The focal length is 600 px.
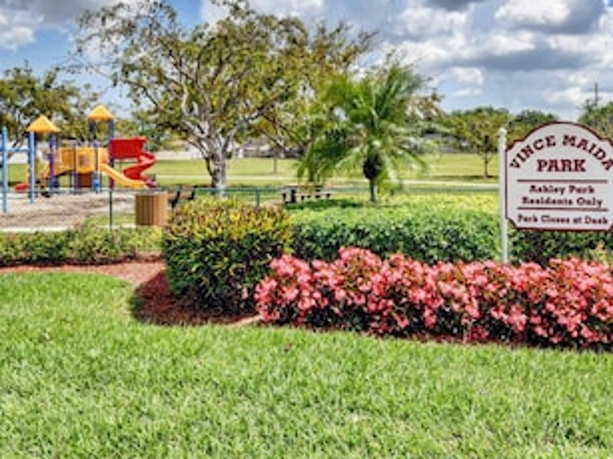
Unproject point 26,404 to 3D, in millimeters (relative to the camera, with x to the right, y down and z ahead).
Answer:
(-1637, 1016, 3996)

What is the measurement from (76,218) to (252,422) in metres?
13.4

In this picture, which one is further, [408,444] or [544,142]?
[544,142]

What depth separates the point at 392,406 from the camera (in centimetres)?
366

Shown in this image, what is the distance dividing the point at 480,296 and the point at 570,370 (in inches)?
45.9

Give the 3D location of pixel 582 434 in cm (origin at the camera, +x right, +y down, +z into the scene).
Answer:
(147, 108, 318)

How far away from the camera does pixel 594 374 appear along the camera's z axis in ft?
13.1

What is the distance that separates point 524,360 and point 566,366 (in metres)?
0.29

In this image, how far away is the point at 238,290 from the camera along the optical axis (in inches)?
254

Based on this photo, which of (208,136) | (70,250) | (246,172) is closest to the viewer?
(70,250)

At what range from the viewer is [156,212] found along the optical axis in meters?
12.9

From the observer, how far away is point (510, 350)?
462cm

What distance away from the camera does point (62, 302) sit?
6.69 metres

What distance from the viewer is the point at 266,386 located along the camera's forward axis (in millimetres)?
4061

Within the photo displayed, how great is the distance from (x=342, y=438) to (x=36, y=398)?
1.98 metres

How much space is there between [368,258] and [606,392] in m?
2.63

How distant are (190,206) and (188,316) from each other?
2177 mm

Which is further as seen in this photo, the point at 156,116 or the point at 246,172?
the point at 246,172

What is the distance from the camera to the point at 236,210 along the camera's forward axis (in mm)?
7283

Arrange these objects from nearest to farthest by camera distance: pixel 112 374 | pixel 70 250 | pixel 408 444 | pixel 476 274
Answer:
pixel 408 444 → pixel 112 374 → pixel 476 274 → pixel 70 250

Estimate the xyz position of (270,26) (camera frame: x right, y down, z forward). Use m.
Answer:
(-1.19, -7.03, 20.51)

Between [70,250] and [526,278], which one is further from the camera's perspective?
[70,250]

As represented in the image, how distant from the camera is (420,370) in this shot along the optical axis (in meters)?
4.23
